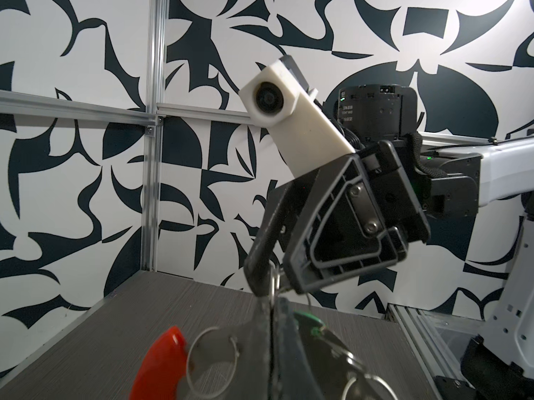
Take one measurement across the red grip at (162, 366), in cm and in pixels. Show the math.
Actual size ≈ 2.0 cm
Edges: (143, 359), (184, 375)
Size in the image = √((184 − 143)² + (375 − 359)²) = 44 px
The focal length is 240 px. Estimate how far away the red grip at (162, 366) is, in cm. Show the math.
Depth = focal length × actual size ÷ size in the image = 240 × 2.0 ÷ 44 = 10.9 cm
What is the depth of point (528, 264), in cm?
33.1
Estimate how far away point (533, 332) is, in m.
0.317
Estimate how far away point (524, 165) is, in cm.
26.2
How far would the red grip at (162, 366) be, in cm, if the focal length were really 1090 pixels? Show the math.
Depth = focal length × actual size ÷ size in the image = 1090 × 2.0 ÷ 44 = 49.5 cm
